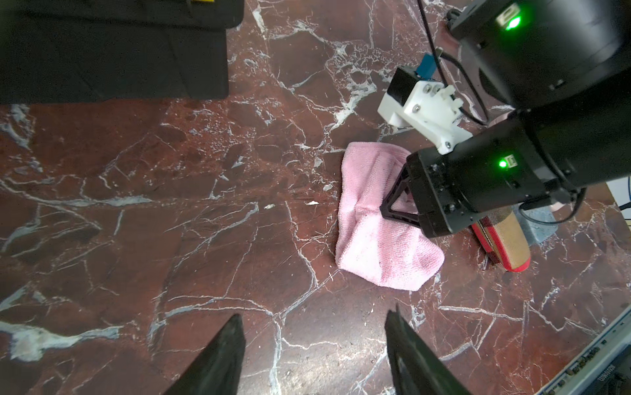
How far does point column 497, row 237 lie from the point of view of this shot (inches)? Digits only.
11.3
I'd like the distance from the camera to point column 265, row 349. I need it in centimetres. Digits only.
20.9
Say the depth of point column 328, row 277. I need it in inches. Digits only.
9.6
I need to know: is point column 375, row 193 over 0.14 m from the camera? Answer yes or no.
yes
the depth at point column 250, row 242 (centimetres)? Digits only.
22.9
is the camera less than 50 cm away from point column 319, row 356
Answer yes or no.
yes
